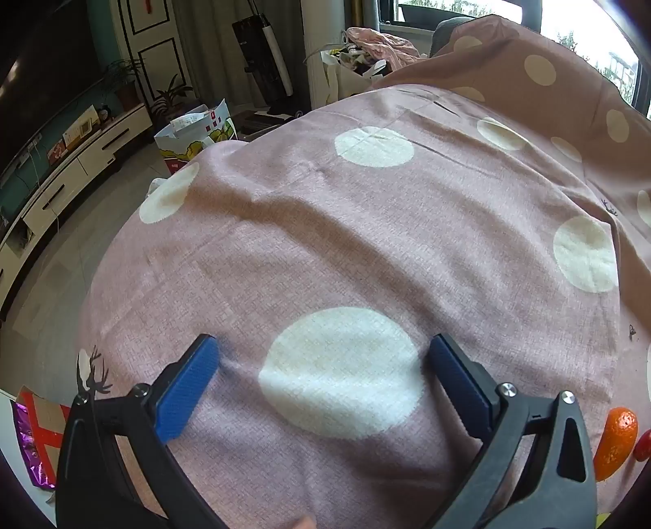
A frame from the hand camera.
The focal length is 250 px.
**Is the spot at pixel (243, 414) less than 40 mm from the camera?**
no

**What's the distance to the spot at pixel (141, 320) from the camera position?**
10.9 cm

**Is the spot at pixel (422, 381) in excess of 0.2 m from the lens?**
no

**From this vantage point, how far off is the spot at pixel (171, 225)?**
15.2 cm

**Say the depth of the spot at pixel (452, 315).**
10.7 cm

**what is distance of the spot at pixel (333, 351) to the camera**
10.1 cm

